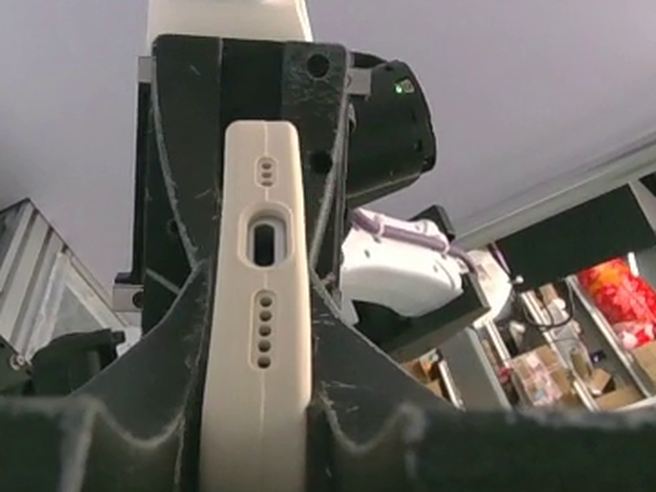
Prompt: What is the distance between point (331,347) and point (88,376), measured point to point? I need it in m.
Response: around 0.489 metres

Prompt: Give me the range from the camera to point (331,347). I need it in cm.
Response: around 9.8 centimetres

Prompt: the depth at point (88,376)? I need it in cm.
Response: around 54.2 centimetres

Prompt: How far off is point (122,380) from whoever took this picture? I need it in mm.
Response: around 82 millimetres

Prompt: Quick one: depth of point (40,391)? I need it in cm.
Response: around 55.4 centimetres

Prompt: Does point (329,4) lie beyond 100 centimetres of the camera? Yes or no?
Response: no

